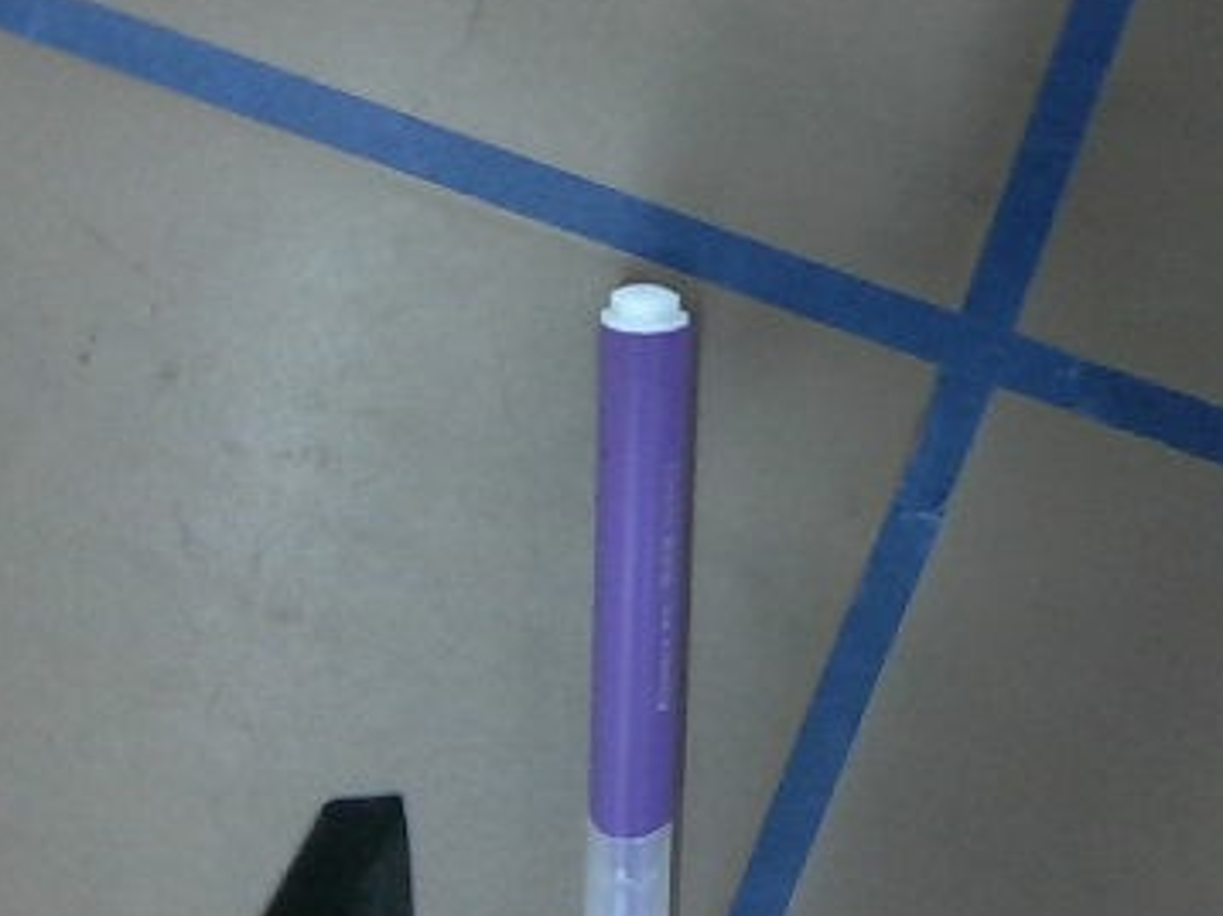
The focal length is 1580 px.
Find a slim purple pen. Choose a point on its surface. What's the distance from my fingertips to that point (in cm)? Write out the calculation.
Where the fingertips would meet: at (883, 824), depth: about 16.0 cm
Slim purple pen: at (640, 538), depth: about 27.4 cm
Ahead = object depth - fingertip depth = 27.4 - 16.0 = 11.4 cm
Right of the fingertips: about -3.3 cm
Down from the fingertips: about -0.9 cm
Total distance = sqrt(ahead^2 + right^2 + down^2) = sqrt(11.4^2 + (-3.3)^2 + (-0.9)^2) = 11.9 cm
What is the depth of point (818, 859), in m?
0.296
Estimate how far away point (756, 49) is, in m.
0.271
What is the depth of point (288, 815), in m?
0.296
